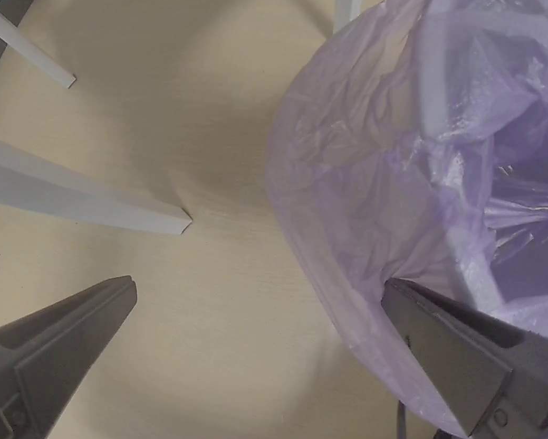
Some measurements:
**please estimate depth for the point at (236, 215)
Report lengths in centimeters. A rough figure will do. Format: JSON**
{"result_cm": 33}

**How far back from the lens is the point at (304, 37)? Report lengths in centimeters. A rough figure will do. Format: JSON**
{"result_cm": 34}

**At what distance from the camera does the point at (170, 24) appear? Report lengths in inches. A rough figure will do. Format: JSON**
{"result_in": 15}

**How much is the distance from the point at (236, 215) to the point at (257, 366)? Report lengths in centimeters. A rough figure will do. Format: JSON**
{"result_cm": 18}

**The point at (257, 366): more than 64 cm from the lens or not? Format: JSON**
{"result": false}

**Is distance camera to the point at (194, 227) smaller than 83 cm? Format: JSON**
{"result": true}

